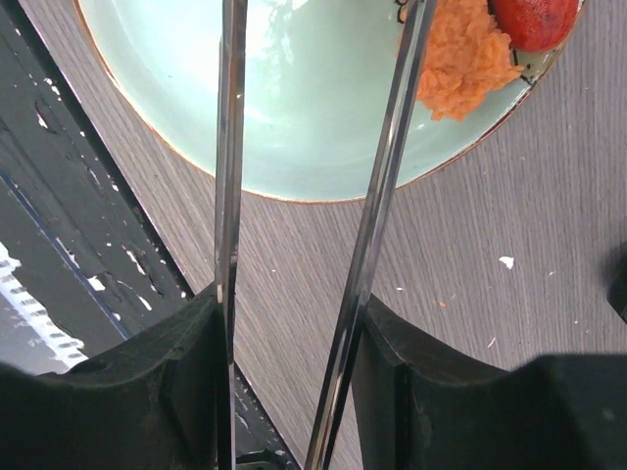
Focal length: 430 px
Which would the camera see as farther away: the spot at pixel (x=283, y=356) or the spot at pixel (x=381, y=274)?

The spot at pixel (x=283, y=356) is further.

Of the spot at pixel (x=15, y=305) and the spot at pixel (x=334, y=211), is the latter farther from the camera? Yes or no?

No.

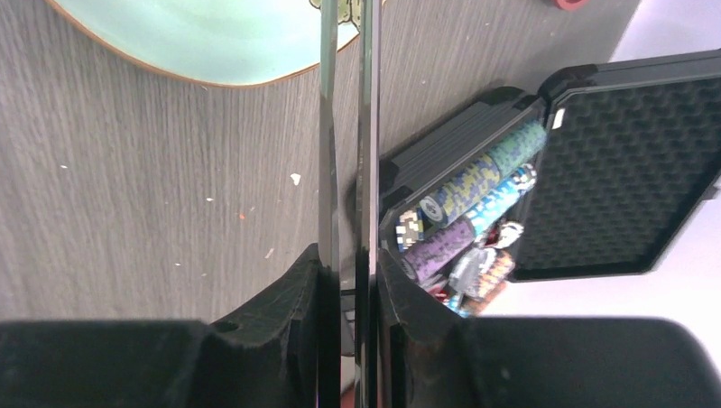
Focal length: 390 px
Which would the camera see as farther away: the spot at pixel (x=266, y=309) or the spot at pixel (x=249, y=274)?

The spot at pixel (x=249, y=274) is further.

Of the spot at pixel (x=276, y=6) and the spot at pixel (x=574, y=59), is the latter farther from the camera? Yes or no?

Yes.

